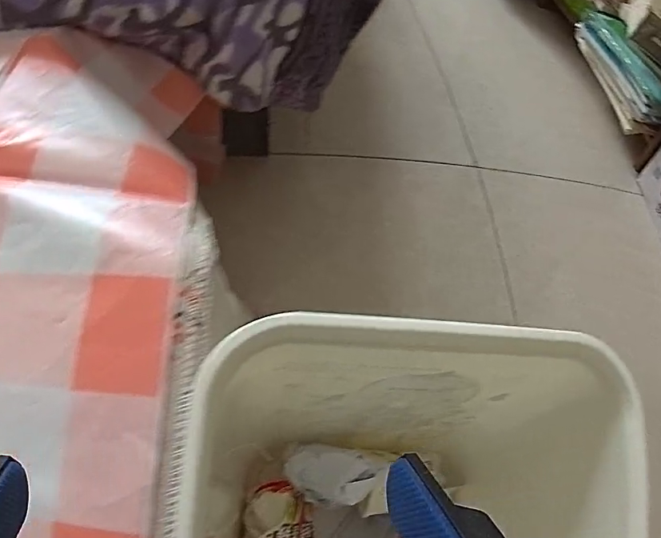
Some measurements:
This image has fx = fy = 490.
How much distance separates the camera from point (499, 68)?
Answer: 77.9 cm
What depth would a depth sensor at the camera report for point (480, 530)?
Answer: 8.5 cm
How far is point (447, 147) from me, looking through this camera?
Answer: 65.5 cm
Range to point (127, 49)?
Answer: 38.9 cm
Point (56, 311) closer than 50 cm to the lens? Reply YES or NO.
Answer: YES
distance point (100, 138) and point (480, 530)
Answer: 28.4 cm
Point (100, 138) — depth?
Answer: 27.2 cm
